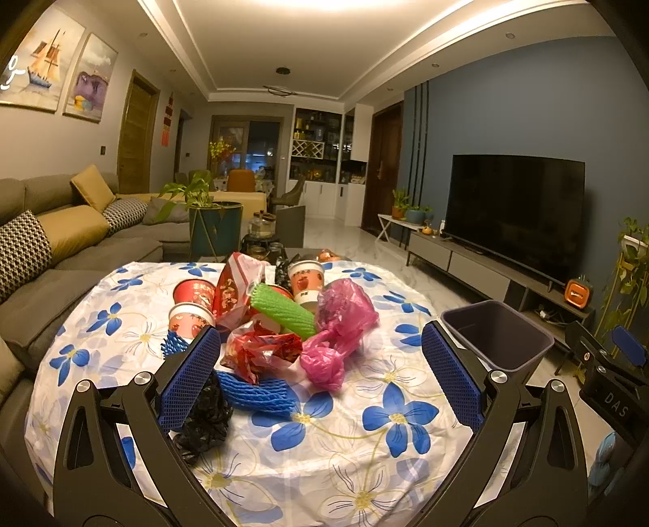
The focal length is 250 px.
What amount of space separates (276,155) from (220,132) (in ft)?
4.220

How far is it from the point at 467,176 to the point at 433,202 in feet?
2.445

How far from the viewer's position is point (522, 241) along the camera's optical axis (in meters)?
1.370

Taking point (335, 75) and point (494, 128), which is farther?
point (335, 75)

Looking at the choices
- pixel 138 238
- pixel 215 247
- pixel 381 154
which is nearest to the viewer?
pixel 215 247

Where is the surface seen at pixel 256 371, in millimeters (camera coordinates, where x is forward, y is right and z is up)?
(244, -73, -123)

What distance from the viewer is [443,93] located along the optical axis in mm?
2180

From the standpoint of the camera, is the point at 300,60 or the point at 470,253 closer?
the point at 470,253

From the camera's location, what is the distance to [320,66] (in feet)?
9.278

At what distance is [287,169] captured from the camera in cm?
464.5

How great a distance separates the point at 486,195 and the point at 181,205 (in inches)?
101.74

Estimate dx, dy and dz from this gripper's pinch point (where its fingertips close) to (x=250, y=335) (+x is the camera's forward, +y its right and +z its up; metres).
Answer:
(0.132, -0.082, -0.052)

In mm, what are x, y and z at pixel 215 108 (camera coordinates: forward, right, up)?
(3956, -2163, 3033)

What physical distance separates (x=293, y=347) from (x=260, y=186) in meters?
3.292

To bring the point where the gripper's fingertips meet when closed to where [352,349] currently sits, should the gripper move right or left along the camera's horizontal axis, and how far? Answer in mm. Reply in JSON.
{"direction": "right", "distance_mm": 39}

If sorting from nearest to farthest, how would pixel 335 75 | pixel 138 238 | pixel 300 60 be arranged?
pixel 138 238
pixel 300 60
pixel 335 75

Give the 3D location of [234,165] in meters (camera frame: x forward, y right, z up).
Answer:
(4.496, -1.770, 1.897)

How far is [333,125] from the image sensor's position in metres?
4.560

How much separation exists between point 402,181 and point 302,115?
8.653 feet

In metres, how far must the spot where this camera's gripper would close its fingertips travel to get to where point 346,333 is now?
0.194

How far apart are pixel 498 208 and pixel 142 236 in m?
2.607

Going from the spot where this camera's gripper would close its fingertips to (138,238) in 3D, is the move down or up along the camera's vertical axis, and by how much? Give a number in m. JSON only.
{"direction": "up", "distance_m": 0.168}

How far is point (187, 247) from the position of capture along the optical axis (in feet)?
4.805

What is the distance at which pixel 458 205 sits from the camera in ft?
6.700

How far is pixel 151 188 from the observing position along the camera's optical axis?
279.1 centimetres

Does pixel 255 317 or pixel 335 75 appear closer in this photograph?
pixel 255 317

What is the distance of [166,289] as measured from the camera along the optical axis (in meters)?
0.422
